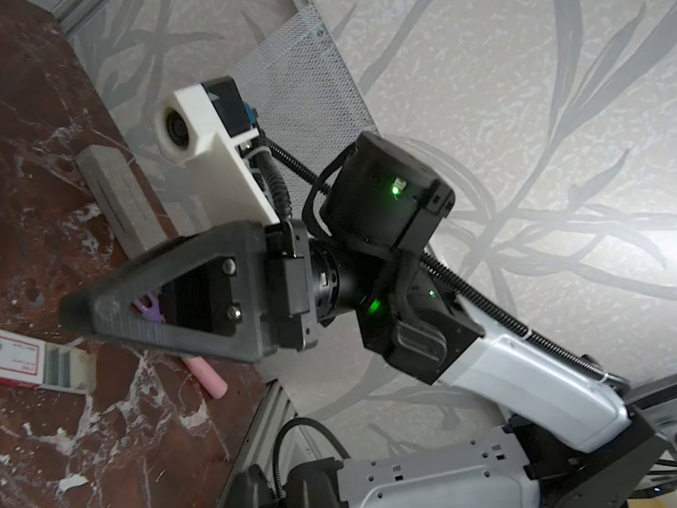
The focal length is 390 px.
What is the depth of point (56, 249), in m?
0.440
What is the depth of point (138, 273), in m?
0.168
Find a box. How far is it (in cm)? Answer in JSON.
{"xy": [3, 356], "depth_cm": 32.4}
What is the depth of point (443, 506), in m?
0.397
